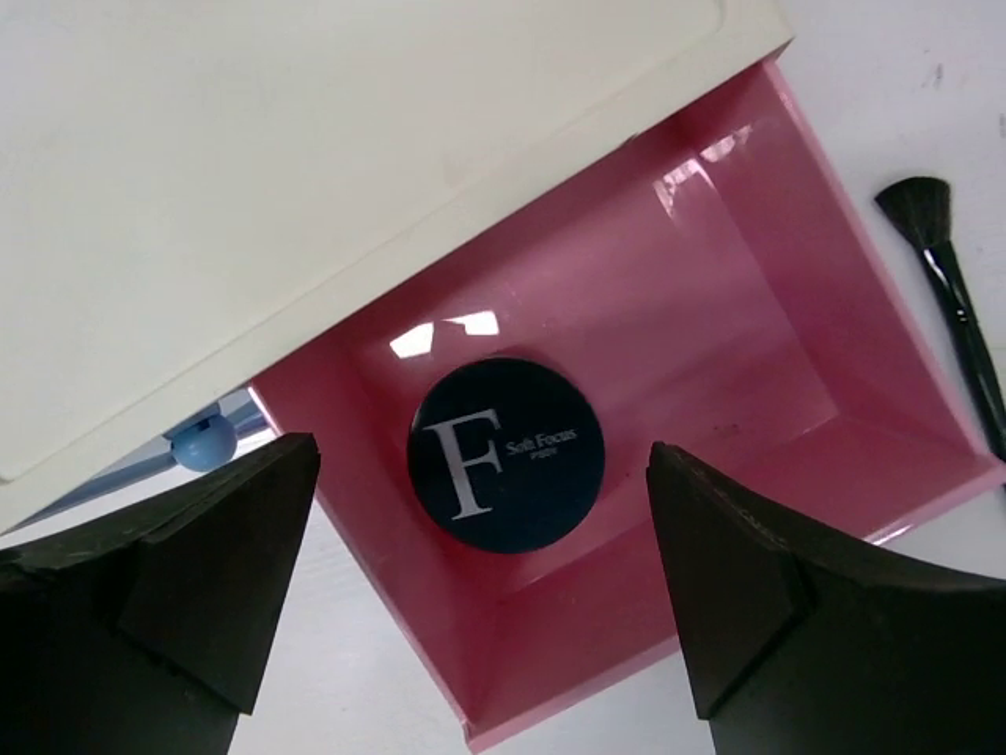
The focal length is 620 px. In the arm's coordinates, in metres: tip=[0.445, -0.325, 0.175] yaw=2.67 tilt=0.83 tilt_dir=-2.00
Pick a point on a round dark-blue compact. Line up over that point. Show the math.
Round dark-blue compact: at (506, 455)
Where the gripper would land: (495, 422)
Gap right in the picture ≈ 0.004 m
Gap up in the picture ≈ -0.012 m
Picture right, in the arm's axes = (cos(yaw), sin(yaw)) = (cos(2.67), sin(2.67)) = (-0.891, 0.454)
Picture up, in the arm's axes = (-sin(yaw), cos(yaw)) = (-0.454, -0.891)
Move = gap right · picture right + gap up · picture up = 0.004 · (-0.891, 0.454) + (-0.012) · (-0.454, -0.891) = (0.002, 0.013) m
New position = tip + move = (0.445, -0.325) + (0.002, 0.013) = (0.447, -0.312) m
Length of the move = √(0.002² + 0.013²) = 0.013 m
Lined up before moving (within 0.02 m)? 0.013 < 0.02, so yes
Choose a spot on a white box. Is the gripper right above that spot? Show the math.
White box: at (315, 189)
Where the gripper would land: (495, 422)
Gap right in the picture ≈ -0.039 m
Gap up in the picture ≈ 0.062 m
Picture right, in the arm's axes = (cos(yaw), sin(yaw)) = (cos(2.67), sin(2.67)) = (-0.891, 0.454)
Picture up, in the arm's axes = (-sin(yaw), cos(yaw)) = (-0.454, -0.891)
Move = gap right · picture right + gap up · picture up = -0.039 · (-0.891, 0.454) + 0.062 · (-0.454, -0.891) = (0.007, -0.073) m
New position = tip + move = (0.445, -0.325) + (0.007, -0.073) = (0.452, -0.398) m
Length of the move = √(0.007² + (-0.073)²) = 0.073 m
Lined up (within 0.02 m)? 0.073 ≥ 0.02, so no
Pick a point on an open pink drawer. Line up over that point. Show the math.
Open pink drawer: at (755, 315)
Where the gripper would land: (495, 422)
Gap right in the picture ≈ 0.091 m
Gap up in the picture ≈ 0.037 m
Picture right, in the arm's axes = (cos(yaw), sin(yaw)) = (cos(2.67), sin(2.67)) = (-0.891, 0.454)
Picture up, in the arm's axes = (-sin(yaw), cos(yaw)) = (-0.454, -0.891)
Move = gap right · picture right + gap up · picture up = 0.091 · (-0.891, 0.454) + 0.037 · (-0.454, -0.891) = (-0.098, 0.008) m
New position = tip + move = (0.445, -0.325) + (-0.098, 0.008) = (0.347, -0.317) m
Length of the move = √((-0.098)² + 0.008²) = 0.098 m
Lined up before moving (within 0.02 m)? 0.098 ≥ 0.02, so no
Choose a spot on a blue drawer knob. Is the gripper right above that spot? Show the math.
Blue drawer knob: at (200, 445)
Where the gripper would land: (495, 422)
Gap right in the picture ≈ -0.091 m
Gap up in the picture ≈ -0.006 m
Picture right, in the arm's axes = (cos(yaw), sin(yaw)) = (cos(2.67), sin(2.67)) = (-0.891, 0.454)
Picture up, in the arm's axes = (-sin(yaw), cos(yaw)) = (-0.454, -0.891)
Move = gap right · picture right + gap up · picture up = -0.091 · (-0.891, 0.454) + (-0.006) · (-0.454, -0.891) = (0.084, -0.036) m
New position = tip + move = (0.445, -0.325) + (0.084, -0.036) = (0.529, -0.361) m
Length of the move = √(0.084² + (-0.036)²) = 0.091 m
Lined up (within 0.02 m)? 0.091 ≥ 0.02, so no
